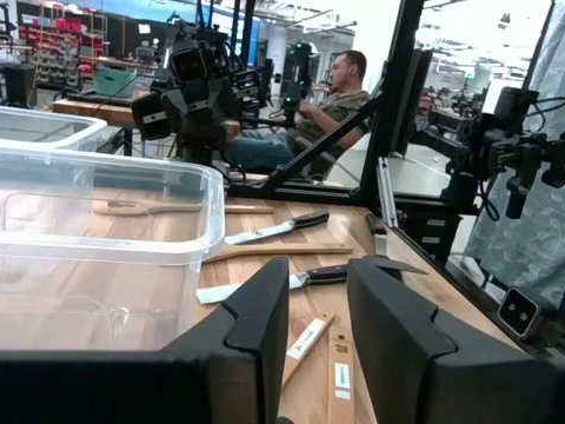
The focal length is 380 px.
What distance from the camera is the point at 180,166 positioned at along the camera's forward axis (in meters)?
0.344

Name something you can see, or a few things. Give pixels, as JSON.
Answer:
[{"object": "seated person", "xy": [333, 100]}]

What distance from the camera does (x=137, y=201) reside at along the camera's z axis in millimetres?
356

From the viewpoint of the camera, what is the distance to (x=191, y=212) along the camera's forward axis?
0.361 m

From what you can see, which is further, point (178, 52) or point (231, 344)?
point (178, 52)

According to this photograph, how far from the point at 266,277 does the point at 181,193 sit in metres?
0.279

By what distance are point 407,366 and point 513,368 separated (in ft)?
0.092

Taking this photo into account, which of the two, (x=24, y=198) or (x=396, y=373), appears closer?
(x=396, y=373)

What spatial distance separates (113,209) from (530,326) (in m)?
0.500

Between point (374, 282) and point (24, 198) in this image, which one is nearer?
point (374, 282)

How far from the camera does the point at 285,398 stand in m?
0.318

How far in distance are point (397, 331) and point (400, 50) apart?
2.665ft

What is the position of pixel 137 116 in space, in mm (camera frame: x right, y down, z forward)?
(-209, -138, 550)

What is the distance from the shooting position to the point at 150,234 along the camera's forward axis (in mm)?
364

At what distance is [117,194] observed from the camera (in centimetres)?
35.2

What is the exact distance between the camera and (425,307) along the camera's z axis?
0.242ft

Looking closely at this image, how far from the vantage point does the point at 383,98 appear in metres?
0.810

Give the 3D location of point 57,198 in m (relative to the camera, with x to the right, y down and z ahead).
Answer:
(-0.207, -0.012, 0.350)
